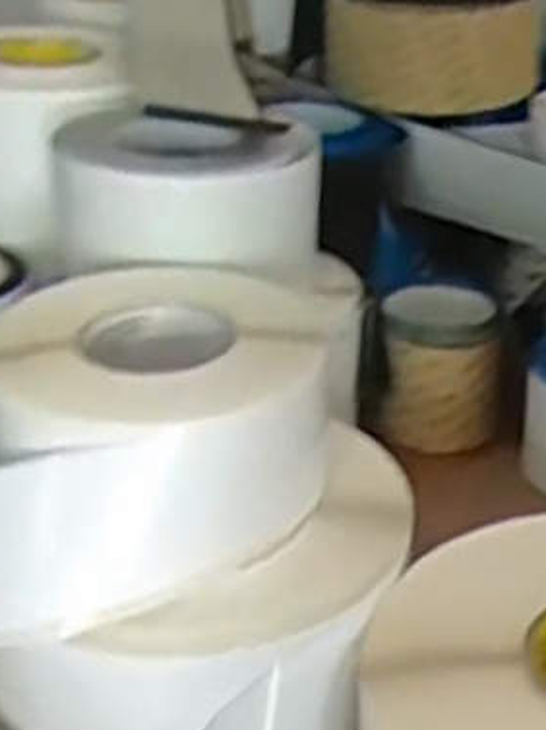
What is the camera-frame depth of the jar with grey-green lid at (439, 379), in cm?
85.5
